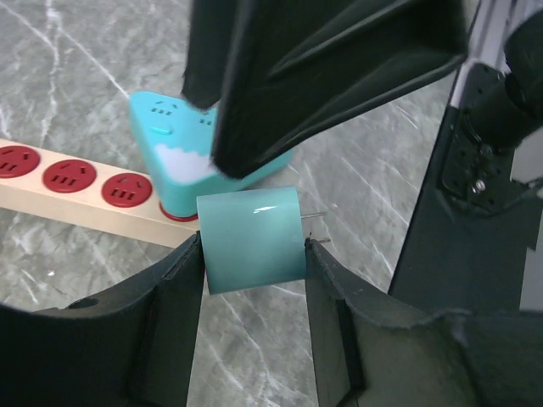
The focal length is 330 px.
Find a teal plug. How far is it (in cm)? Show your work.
Pixel: (250, 237)
Edge pixels: (203, 246), (302, 231)
Span in the image = √((302 - 203)² + (246 - 231)²) = 100 px
Actual span ≈ 4.1 cm
Distance = focal length · actual span / span in the image = 330 · 4.1 / 100 = 13.5 cm
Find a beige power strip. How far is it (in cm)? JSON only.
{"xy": [68, 182], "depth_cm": 24.6}
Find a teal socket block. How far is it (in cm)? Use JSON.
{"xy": [170, 144], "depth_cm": 25.0}
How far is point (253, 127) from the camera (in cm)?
10.1
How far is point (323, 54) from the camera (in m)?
0.093
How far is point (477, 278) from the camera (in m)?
0.306
